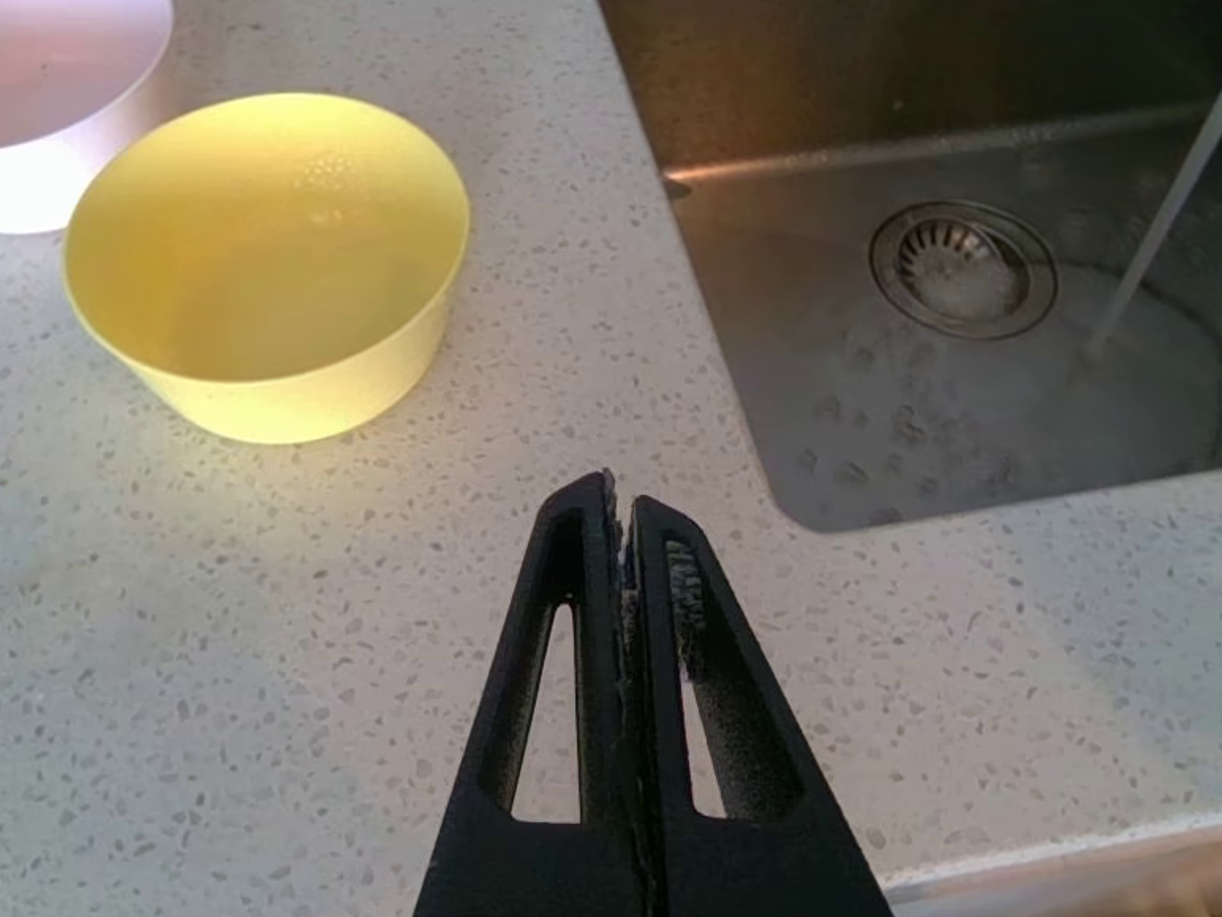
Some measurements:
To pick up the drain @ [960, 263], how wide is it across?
Best guess: 112 mm.
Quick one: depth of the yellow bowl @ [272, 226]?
Maybe 354 mm.
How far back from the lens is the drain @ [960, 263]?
Looks like 663 mm.
